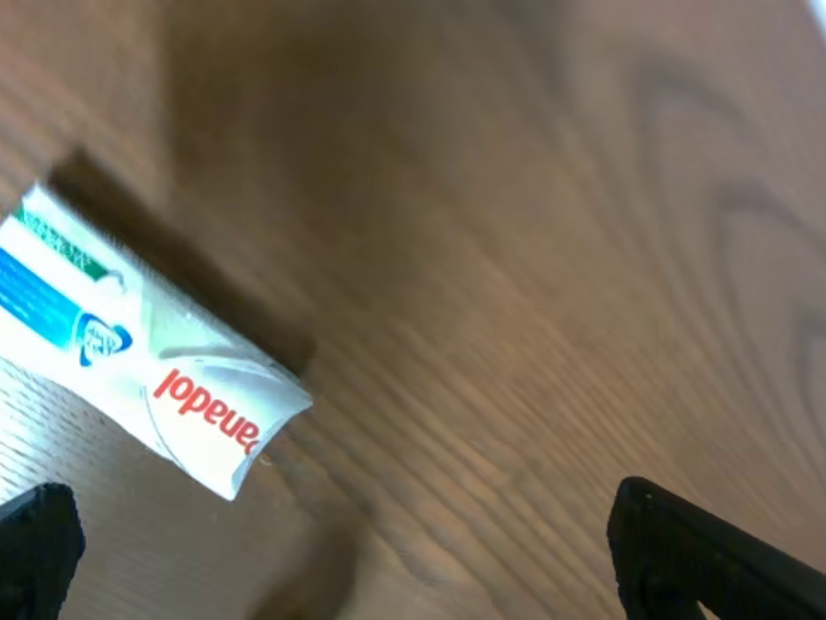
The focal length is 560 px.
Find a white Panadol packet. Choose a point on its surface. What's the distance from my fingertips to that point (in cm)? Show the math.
Where the fingertips would meet: pixel (325, 509), depth ≈ 9.5 cm
White Panadol packet: pixel (57, 300), depth ≈ 16.8 cm
Forward = object depth - fingertip depth = 16.8 - 9.5 = 7.3 cm
Right of the fingertips ≈ -8.2 cm
Down from the fingertips ≈ -3.7 cm
Total distance = √(forward² + right² + down²) = √(7.3² + (-8.2)² + (-3.7)²) = 11.6 cm
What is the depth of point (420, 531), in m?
0.28
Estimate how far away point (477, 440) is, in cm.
27.5
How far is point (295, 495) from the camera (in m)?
0.25
